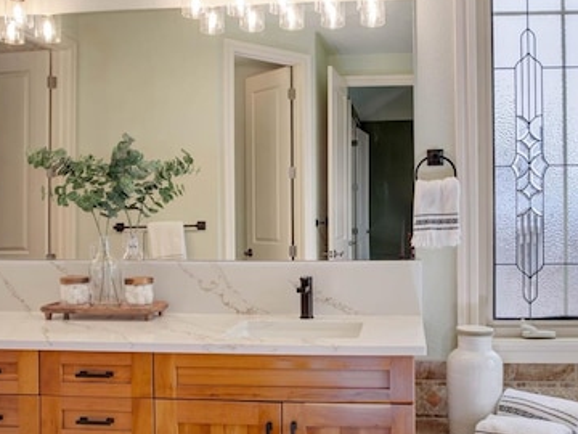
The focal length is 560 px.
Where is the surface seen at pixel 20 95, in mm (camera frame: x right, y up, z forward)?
(-1097, 502, 2467)

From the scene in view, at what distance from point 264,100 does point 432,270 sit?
0.94 meters

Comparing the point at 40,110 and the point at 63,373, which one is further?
the point at 40,110

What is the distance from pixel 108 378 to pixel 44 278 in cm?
79

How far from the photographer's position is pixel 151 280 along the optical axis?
7.27ft

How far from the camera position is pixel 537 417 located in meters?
1.72

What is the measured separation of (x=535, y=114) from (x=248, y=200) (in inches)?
47.1

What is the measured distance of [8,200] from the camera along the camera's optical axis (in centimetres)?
247

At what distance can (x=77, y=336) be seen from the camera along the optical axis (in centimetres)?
185

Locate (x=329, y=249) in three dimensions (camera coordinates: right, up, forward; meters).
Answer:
(0.16, -0.13, 2.16)

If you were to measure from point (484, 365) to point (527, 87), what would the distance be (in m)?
1.11

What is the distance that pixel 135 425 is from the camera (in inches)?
69.7

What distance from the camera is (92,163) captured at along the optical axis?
2.33 meters

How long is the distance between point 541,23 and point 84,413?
2.16 m

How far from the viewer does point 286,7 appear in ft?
7.22

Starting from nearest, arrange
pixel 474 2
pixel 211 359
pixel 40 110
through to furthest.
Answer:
pixel 211 359
pixel 474 2
pixel 40 110

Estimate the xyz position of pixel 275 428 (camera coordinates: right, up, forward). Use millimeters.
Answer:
(-36, -631, 1682)

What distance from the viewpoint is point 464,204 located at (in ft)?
6.79

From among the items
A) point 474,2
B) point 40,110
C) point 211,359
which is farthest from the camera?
point 40,110

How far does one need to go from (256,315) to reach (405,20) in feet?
4.22

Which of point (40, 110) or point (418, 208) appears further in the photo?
point (40, 110)

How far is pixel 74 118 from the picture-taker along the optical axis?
7.80 feet

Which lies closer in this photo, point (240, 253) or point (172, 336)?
point (172, 336)
